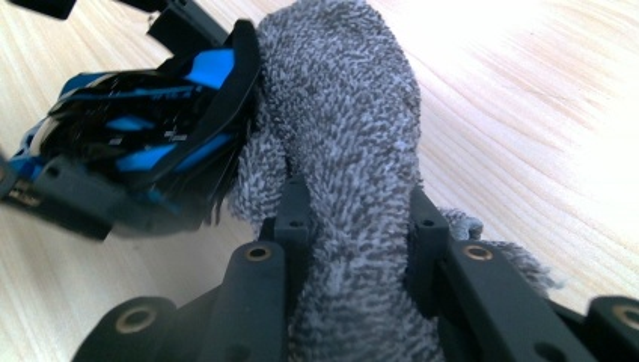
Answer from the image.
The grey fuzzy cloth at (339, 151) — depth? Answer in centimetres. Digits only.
8.1

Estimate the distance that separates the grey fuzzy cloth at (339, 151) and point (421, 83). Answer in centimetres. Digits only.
17.0

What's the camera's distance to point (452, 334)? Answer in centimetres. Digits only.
6.6

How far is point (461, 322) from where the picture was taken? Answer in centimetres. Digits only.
6.3

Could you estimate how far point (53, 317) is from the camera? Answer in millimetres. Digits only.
170

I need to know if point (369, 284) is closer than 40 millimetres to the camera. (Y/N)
N

